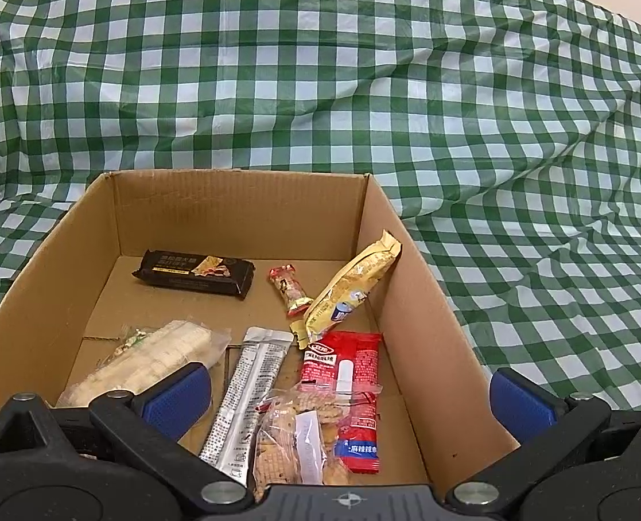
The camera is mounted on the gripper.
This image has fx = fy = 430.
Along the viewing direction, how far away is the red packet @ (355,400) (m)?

0.299

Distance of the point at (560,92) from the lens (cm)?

66.5

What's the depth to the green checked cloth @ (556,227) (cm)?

65.8

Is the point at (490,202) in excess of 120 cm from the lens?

No.

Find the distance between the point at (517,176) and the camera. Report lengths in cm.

61.9

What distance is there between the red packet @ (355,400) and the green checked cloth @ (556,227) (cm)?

54.5

